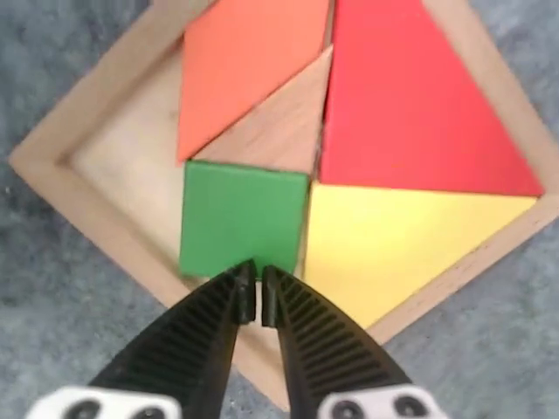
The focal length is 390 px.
Input: I want to know how far the red triangle @ (x=410, y=104) is from the camera.
Output: 10.9 centimeters
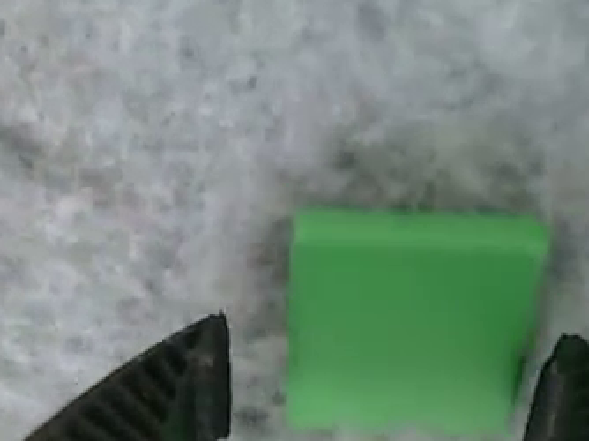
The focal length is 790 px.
Input: I want to know how far pixel (x=325, y=387) is from the camera.
Output: 12.1 centimeters
